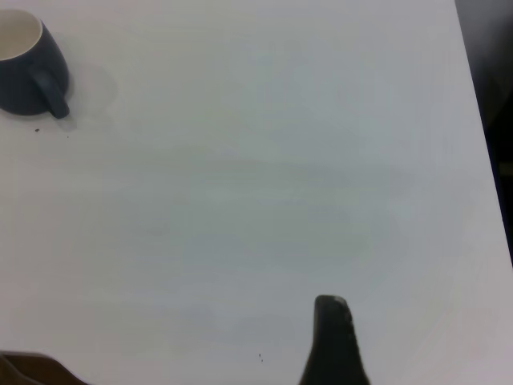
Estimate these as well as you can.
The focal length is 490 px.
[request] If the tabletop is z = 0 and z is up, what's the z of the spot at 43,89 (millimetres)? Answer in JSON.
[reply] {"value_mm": 58}
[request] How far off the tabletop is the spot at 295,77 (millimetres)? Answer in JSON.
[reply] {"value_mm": 0}
